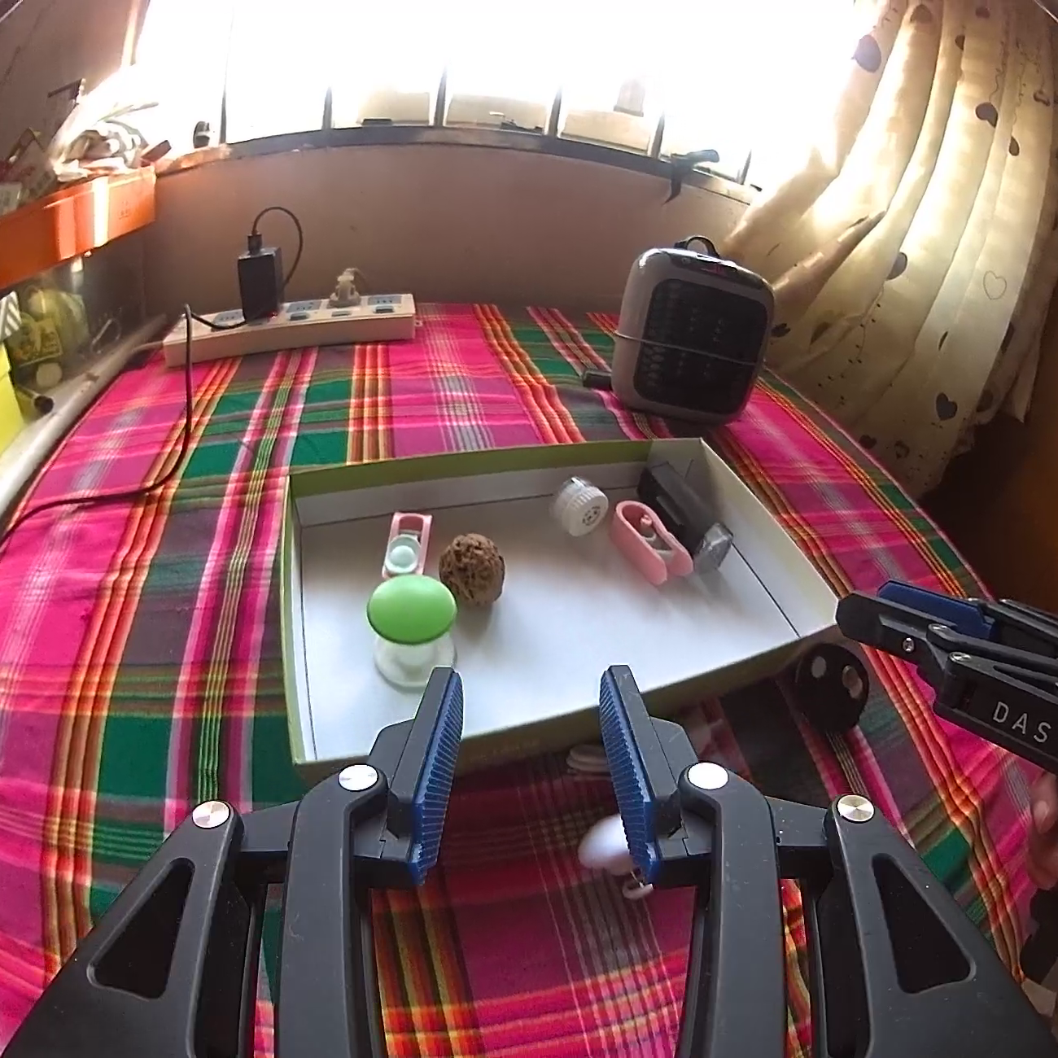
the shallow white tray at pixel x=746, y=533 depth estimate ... 26.9 centimeters.
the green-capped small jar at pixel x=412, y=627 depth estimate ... 17.4 centimeters.
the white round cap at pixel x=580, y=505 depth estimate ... 24.7 centimeters.
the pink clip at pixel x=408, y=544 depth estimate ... 21.5 centimeters.
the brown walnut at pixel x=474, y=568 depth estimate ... 20.8 centimeters.
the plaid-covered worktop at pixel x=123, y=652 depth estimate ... 17.4 centimeters.
